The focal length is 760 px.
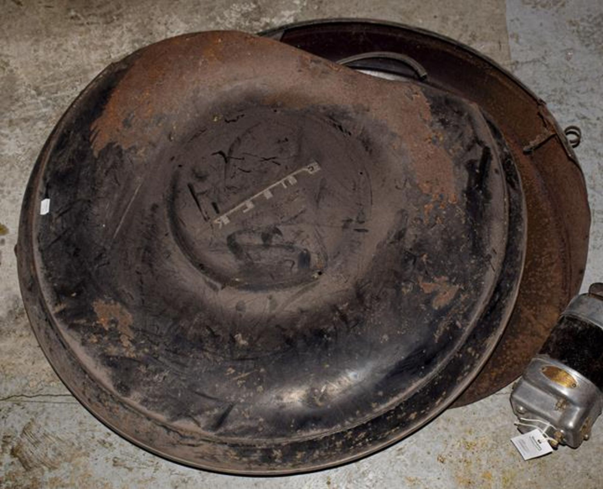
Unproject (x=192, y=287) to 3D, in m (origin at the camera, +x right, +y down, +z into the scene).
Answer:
(-0.23, 0.09, 1.61)

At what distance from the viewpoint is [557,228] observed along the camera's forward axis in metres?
2.00

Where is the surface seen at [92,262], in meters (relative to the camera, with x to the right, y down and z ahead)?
(-0.45, 0.04, 1.61)

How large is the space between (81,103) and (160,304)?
52 cm

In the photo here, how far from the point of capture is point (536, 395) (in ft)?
5.65

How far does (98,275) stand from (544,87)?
137 cm

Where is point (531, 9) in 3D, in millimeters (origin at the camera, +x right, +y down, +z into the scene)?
(682, -695, 2248)

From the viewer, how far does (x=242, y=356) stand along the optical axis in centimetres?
155

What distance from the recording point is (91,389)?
5.24 ft

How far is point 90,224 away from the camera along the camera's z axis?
1.63 meters

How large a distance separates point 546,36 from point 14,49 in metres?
1.59

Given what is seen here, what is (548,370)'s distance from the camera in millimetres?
1718

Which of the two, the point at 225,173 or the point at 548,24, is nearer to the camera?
the point at 225,173

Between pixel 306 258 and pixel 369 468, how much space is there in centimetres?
66

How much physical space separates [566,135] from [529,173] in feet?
0.73

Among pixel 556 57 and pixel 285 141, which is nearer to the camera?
pixel 285 141

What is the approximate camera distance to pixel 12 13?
233 centimetres

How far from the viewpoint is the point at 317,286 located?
5.24ft

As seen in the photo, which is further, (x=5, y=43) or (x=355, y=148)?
(x=5, y=43)

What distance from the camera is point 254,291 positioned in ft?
5.24

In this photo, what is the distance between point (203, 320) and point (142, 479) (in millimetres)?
620
